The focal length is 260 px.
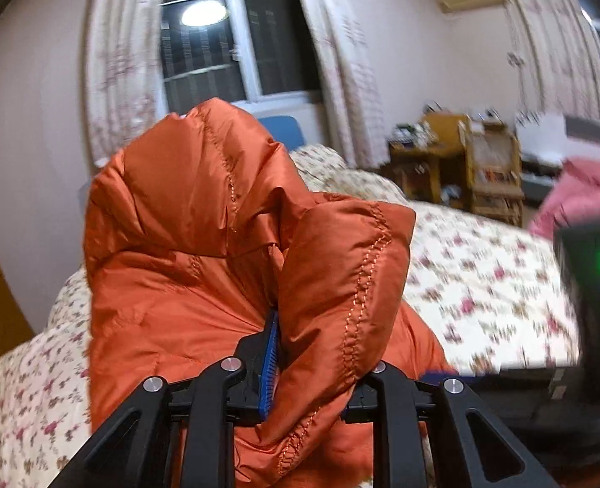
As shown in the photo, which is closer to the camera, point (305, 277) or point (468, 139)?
point (305, 277)

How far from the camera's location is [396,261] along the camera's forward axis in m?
0.083

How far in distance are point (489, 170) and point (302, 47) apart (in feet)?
5.210

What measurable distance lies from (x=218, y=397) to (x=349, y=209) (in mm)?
74

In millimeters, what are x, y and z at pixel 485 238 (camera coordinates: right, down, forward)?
(344, -13, 391)

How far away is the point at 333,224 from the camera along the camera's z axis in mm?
88

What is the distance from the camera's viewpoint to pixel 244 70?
1323mm

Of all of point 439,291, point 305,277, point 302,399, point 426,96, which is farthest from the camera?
point 426,96

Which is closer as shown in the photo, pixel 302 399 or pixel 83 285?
pixel 302 399

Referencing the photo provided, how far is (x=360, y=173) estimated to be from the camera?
1064mm

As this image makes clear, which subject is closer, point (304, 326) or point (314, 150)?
point (304, 326)

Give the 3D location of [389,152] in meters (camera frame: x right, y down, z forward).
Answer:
(0.600, -0.624, 1.604)

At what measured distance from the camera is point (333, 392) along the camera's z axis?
0.069 metres

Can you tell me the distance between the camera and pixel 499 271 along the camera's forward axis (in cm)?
30.1

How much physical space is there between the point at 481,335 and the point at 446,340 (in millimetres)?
42

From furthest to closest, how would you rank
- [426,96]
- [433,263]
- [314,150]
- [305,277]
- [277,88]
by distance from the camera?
[426,96]
[277,88]
[314,150]
[433,263]
[305,277]

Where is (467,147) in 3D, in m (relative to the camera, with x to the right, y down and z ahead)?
(1.170, -0.695, 1.448)

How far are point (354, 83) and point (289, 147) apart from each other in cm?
59.6

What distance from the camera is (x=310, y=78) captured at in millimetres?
1504

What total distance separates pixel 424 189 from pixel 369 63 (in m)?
0.928

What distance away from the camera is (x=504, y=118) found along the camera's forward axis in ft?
6.455

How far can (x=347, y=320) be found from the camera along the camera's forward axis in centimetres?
7.6

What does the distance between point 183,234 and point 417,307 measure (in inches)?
10.58
